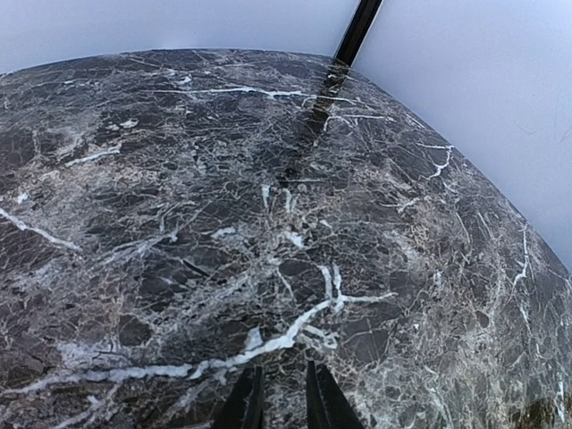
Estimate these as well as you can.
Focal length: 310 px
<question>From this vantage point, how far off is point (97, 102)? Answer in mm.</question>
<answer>Measured from the camera, point (97, 102) is 233mm away.</answer>
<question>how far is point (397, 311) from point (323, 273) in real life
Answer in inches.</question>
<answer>The 3D distance between point (323, 273) and point (397, 311) comes to 2.2in.</answer>
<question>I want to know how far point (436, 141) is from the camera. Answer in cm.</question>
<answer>The range from the camera to point (436, 141) is 42.0cm.</answer>
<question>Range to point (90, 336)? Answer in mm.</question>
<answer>Point (90, 336) appears at a camera distance of 117mm.</answer>
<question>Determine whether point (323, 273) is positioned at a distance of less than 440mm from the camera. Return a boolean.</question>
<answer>true</answer>
